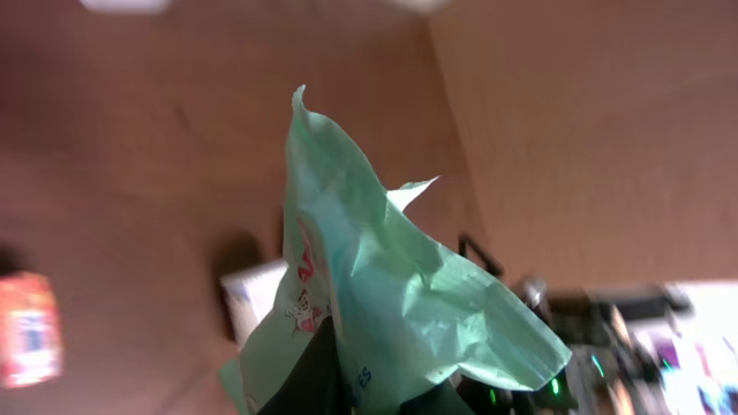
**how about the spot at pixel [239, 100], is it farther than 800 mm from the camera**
No

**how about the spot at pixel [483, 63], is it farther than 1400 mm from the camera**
No

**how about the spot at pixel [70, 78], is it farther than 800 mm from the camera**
No

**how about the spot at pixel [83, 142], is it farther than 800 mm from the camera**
No

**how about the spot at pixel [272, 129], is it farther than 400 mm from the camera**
Yes

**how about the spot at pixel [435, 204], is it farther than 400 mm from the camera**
Yes

